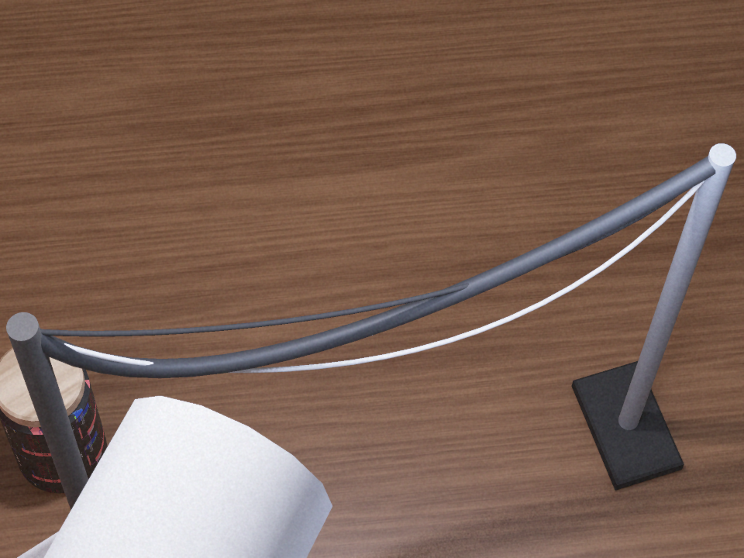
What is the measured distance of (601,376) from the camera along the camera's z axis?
1451 millimetres

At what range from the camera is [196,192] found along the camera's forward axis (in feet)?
5.049

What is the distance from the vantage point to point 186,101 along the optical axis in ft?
5.184

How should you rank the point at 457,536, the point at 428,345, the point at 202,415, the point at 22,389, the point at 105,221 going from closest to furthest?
the point at 202,415 → the point at 428,345 → the point at 22,389 → the point at 457,536 → the point at 105,221

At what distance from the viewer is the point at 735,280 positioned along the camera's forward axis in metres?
1.510

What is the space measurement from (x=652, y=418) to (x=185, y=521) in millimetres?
739

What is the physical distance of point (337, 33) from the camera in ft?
5.300

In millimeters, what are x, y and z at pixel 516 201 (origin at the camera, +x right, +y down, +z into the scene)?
(120, -65, 1541)

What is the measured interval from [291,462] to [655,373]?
60.8 centimetres

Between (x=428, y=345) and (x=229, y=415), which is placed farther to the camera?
(x=229, y=415)

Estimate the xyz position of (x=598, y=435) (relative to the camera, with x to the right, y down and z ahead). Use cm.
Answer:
(17.5, 12.1, 142.9)

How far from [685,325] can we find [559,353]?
0.346 feet

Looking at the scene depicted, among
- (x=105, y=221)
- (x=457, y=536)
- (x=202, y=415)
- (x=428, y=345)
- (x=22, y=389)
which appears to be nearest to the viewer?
(x=202, y=415)

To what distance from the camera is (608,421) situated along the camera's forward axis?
1434 millimetres

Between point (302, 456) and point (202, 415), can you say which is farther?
point (302, 456)

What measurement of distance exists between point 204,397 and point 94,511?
68.4 centimetres

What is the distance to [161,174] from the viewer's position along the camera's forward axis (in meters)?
1.546

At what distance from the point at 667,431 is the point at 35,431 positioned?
0.482m

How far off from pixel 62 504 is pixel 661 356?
0.465 meters

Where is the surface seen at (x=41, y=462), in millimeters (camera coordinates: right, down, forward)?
(-241, 134, 1354)

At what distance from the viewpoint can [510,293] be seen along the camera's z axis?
150.1cm

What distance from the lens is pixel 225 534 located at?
29.99 inches
